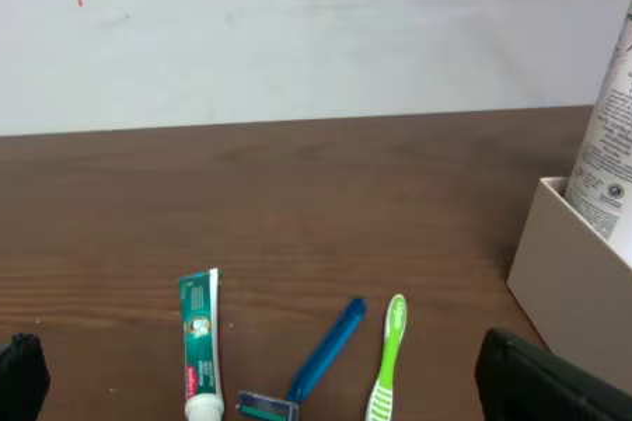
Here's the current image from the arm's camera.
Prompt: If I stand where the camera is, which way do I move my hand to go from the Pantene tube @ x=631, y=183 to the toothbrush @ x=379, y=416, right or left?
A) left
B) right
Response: A

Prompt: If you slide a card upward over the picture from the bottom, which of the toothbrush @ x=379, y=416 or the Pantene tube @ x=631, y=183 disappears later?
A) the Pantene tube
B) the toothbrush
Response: A

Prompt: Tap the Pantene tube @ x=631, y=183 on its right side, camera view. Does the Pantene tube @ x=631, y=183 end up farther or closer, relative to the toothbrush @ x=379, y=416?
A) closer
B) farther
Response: A

